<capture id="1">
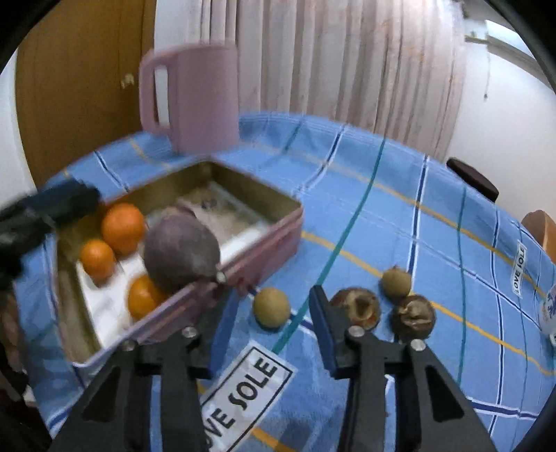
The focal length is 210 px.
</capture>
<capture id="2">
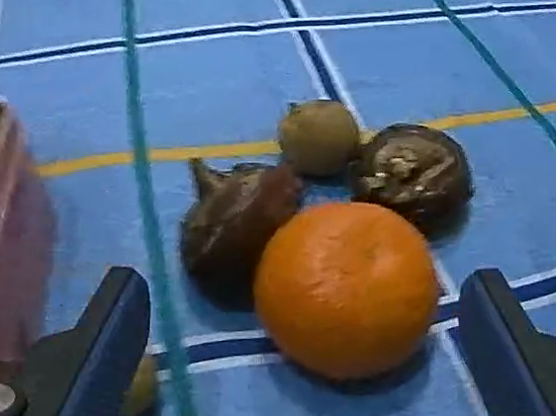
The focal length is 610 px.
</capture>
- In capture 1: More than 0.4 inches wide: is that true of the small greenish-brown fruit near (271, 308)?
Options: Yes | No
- Yes
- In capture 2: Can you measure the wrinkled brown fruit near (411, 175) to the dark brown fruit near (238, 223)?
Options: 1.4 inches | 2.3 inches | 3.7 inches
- 2.3 inches
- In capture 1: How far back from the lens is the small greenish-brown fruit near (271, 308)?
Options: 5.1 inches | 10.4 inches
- 5.1 inches
